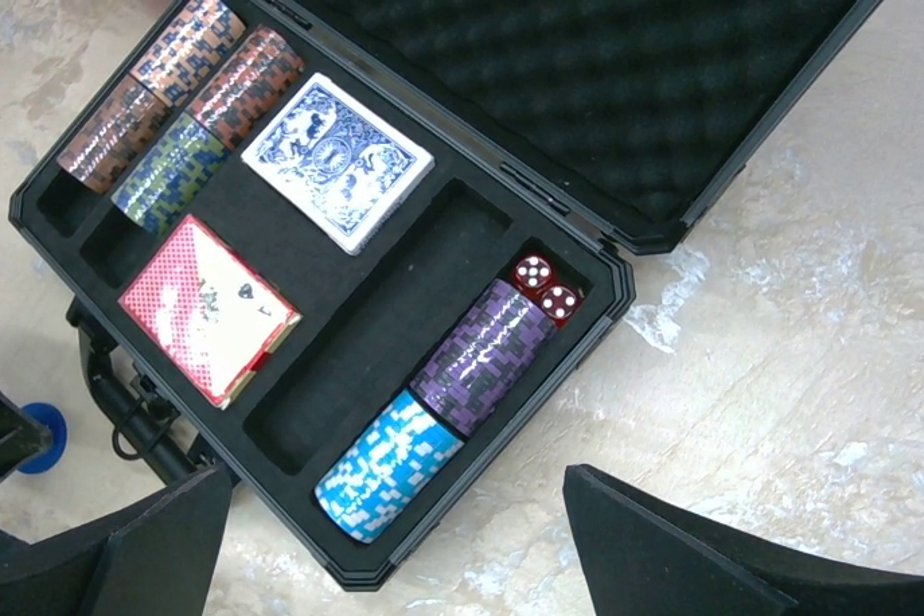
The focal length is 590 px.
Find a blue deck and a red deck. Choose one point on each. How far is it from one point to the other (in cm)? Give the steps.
Blue deck: at (336, 160), depth: about 31.3 cm
Red deck: at (207, 307), depth: about 31.4 cm
Offset across the image: about 10.5 cm
Depth offset = 31.4 - 31.3 = 0.1 cm
Total distance = sqrt(offset across the image^2 + depth offset^2) = sqrt(10.5^2 + 0.1^2) = 10.5 cm
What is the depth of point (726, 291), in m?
0.314
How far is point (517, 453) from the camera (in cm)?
32.5
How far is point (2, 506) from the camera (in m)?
0.398
